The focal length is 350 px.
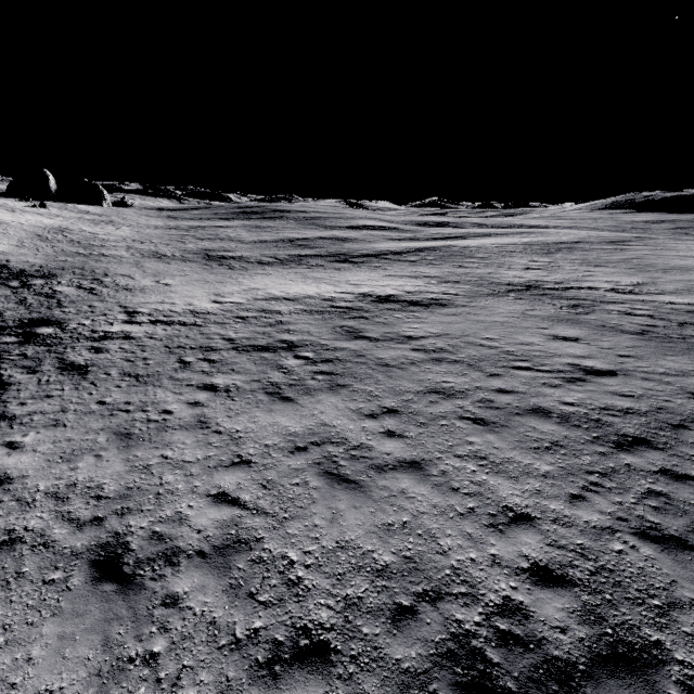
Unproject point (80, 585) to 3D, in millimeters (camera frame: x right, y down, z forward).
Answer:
(-4184, 3741, 5453)

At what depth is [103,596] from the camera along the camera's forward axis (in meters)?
5.28

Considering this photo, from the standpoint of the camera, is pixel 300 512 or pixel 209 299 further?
pixel 209 299

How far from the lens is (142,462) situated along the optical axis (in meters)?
8.02

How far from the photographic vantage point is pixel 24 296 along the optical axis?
22750mm

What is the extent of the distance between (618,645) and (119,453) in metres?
9.86

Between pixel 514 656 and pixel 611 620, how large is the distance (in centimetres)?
154

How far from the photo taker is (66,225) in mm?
52656

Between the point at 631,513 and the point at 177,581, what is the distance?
7973 mm

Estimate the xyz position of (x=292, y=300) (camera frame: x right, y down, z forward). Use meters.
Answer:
(-3.48, -2.93, 22.05)

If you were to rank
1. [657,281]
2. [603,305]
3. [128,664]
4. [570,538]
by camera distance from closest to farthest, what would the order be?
[128,664] → [570,538] → [603,305] → [657,281]

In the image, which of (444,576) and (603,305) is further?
(603,305)

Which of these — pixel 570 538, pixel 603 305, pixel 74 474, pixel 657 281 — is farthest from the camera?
pixel 657 281

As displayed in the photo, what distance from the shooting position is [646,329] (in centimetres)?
1411

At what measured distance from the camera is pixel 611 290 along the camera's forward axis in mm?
19844

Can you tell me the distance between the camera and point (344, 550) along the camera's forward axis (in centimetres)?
588

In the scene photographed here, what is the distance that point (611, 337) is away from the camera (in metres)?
13.6

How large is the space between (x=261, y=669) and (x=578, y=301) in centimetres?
2022

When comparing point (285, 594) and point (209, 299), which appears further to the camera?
point (209, 299)

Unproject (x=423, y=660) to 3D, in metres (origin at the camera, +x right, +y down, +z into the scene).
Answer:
(0.98, 4.04, 4.46)

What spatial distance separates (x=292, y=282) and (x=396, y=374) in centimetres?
1794

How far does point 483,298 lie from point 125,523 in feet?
63.7

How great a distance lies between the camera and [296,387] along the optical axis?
1118 centimetres
